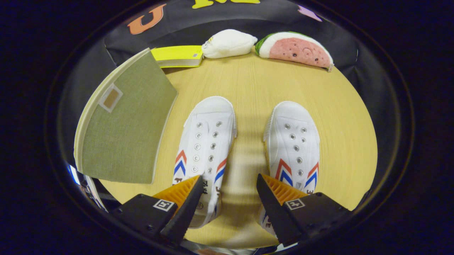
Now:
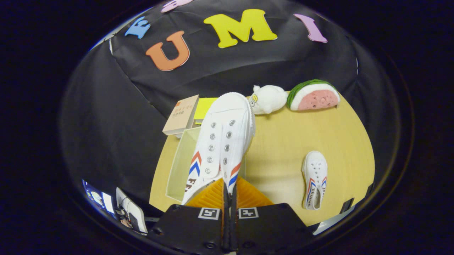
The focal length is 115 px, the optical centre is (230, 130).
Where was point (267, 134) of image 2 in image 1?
[212, 80]
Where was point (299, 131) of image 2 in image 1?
[267, 79]
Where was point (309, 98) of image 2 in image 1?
[286, 42]
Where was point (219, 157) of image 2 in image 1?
moved
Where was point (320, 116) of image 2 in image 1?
[304, 71]
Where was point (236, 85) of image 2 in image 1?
[200, 38]
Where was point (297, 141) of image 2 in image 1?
[258, 91]
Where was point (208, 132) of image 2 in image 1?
moved
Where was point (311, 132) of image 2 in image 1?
[286, 83]
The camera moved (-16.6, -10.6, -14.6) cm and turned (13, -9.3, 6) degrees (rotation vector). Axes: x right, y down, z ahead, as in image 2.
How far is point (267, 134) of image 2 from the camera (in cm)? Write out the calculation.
Same point in image 1: (212, 80)
Lens distortion: too large to triangulate
Estimated depth ≈ 45.9 cm
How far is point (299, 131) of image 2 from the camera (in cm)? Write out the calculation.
Same point in image 1: (267, 79)
Lens distortion: too large to triangulate
Estimated depth ≈ 41.3 cm
